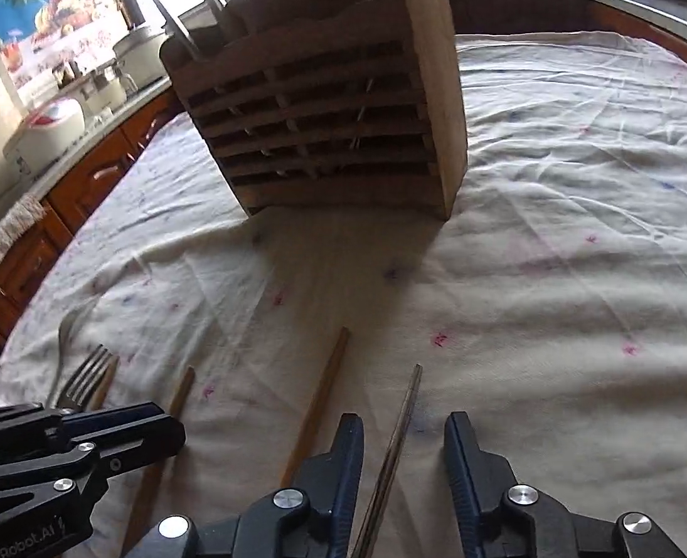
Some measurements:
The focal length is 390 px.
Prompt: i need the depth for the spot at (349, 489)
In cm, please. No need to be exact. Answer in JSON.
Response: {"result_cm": 9}

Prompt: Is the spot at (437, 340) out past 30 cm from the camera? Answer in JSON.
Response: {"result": false}

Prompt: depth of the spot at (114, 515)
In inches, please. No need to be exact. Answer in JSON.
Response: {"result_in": 5}

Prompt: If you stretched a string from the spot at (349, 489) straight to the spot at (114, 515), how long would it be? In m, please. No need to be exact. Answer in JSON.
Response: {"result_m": 0.14}

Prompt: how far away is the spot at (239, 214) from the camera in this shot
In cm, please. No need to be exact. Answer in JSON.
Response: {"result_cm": 27}

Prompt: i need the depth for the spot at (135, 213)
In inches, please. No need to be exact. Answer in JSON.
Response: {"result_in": 14}

